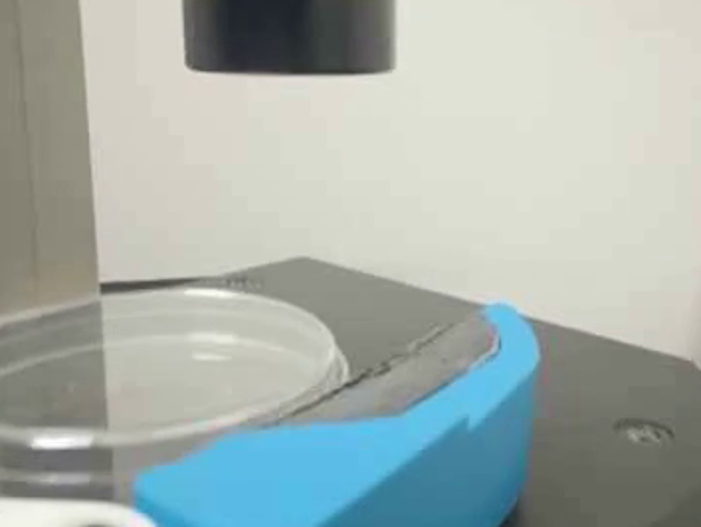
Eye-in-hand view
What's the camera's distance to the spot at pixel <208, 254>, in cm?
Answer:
Its depth is about 60.4 cm.
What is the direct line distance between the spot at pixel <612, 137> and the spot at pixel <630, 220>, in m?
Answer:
Best guess: 0.045 m.
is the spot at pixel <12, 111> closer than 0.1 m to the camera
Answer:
No
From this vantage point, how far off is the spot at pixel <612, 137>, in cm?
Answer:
Roughly 44.1 cm.
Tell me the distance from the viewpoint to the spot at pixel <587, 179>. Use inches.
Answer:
I'd estimate 17.9 in.
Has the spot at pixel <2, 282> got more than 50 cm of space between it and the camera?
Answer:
No
